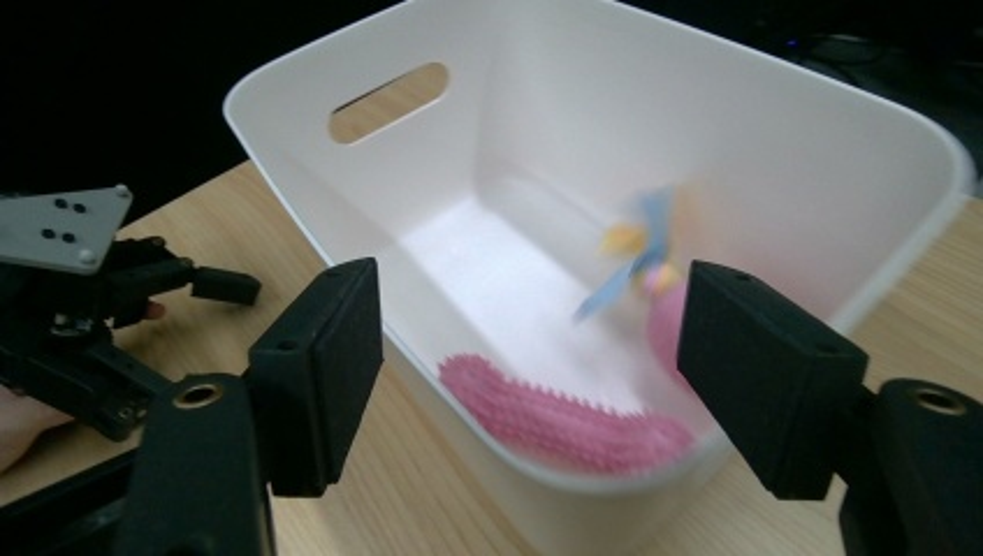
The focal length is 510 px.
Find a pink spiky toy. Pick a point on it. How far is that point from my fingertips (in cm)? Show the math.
Where the fingertips would meet: pixel (530, 307), depth ≈ 11.2 cm
Pink spiky toy: pixel (608, 443), depth ≈ 24.0 cm
Forward = object depth − fingertip depth = 24.0 − 11.2 = 12.8 cm
Right of the fingertips ≈ 4.7 cm
Down from the fingertips ≈ 7.3 cm
Straight-line distance = √(forward² + right² + down²) = √(12.8² + 4.7² + 7.3²) = 15.5 cm
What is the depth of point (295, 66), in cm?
25.2
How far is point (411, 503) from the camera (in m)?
0.25
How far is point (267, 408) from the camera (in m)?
0.07
